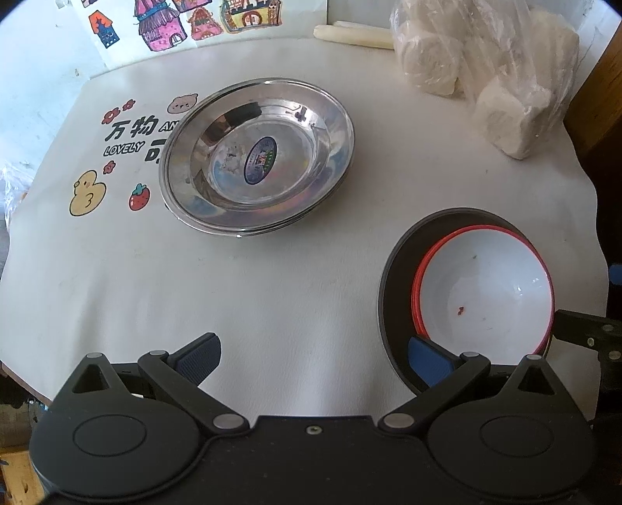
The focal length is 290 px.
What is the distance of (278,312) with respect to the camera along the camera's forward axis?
206 millimetres

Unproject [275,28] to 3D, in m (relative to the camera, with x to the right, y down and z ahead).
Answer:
(-0.051, -0.317, 0.284)

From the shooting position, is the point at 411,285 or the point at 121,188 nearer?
the point at 411,285

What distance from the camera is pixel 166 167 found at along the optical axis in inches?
8.32

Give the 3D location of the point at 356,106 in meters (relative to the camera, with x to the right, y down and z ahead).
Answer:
(0.042, -0.161, 0.255)

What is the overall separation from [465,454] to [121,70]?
1.883 ft

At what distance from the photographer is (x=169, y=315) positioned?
0.209 m

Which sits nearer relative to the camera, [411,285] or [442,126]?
[411,285]

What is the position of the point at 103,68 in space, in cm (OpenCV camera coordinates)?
(-36.9, -34.9, 31.2)

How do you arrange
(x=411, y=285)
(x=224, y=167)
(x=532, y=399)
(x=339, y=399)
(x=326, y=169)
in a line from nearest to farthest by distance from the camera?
(x=532, y=399), (x=411, y=285), (x=339, y=399), (x=326, y=169), (x=224, y=167)

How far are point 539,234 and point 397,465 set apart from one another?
0.856 feet

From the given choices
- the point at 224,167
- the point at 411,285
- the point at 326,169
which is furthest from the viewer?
the point at 224,167

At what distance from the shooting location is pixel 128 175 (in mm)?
251

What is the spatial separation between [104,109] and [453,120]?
456 millimetres

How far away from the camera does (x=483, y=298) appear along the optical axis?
166 mm

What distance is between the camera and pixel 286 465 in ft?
0.152

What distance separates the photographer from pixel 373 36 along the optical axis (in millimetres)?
266

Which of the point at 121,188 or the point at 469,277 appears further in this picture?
the point at 121,188

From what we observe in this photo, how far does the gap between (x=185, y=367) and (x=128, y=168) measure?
258mm

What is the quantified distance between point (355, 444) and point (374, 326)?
5.93 inches

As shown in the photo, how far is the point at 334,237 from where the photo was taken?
21.9 centimetres

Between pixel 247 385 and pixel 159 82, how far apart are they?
1.276 feet

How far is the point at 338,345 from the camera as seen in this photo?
19.6 cm
